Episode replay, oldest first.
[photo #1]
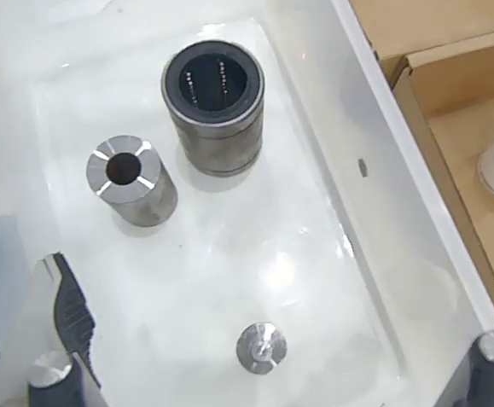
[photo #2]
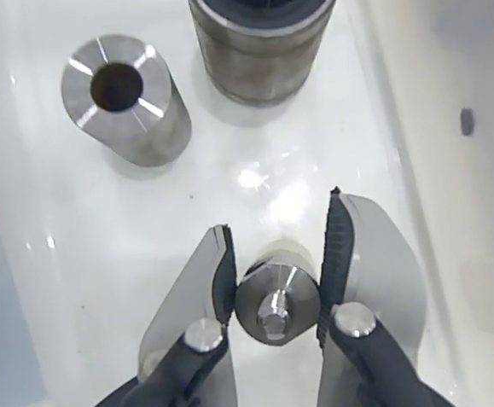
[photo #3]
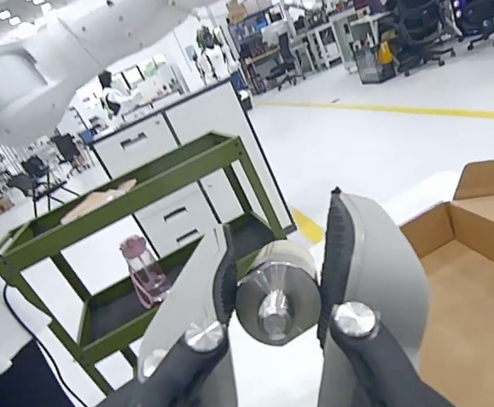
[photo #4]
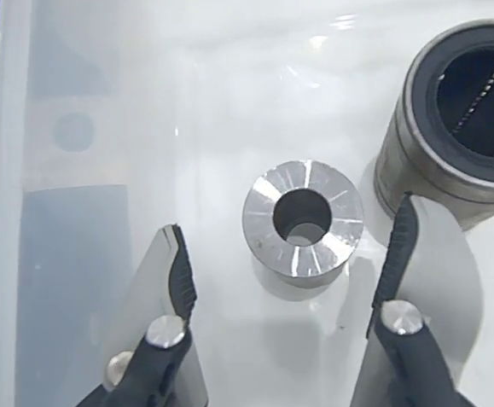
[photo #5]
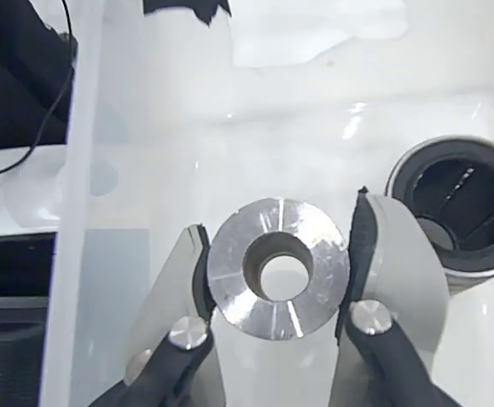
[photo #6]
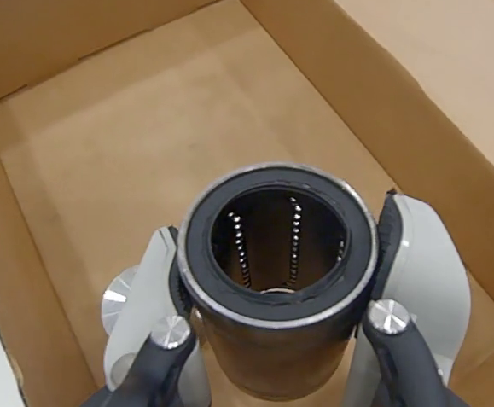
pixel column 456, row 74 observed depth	21.0 cm
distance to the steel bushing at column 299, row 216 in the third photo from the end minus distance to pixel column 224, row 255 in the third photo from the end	-3.6 cm
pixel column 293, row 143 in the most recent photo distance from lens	26.2 cm
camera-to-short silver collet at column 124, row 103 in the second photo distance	16.6 cm
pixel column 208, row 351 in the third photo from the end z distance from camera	17.3 cm
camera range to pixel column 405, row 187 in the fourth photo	13.4 cm
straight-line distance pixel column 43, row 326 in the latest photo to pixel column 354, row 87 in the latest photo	20.5 cm
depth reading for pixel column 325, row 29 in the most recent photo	24.0 cm
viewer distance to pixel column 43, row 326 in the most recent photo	19.5 cm
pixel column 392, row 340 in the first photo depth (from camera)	23.8 cm
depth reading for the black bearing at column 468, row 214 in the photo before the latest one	15.5 cm
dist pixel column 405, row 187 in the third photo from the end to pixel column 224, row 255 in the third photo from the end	8.5 cm
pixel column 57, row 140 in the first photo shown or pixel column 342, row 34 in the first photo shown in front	pixel column 342, row 34 in the first photo shown
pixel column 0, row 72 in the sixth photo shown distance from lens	28.5 cm
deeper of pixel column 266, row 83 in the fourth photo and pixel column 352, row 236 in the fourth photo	pixel column 266, row 83 in the fourth photo
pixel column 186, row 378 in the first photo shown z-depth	24.0 cm
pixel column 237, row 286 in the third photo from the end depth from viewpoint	17.8 cm
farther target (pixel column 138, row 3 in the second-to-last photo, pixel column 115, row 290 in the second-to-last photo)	pixel column 138, row 3 in the second-to-last photo
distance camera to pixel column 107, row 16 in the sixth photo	29.3 cm
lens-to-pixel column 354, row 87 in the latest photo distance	23.9 cm
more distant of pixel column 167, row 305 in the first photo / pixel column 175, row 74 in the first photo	pixel column 167, row 305 in the first photo
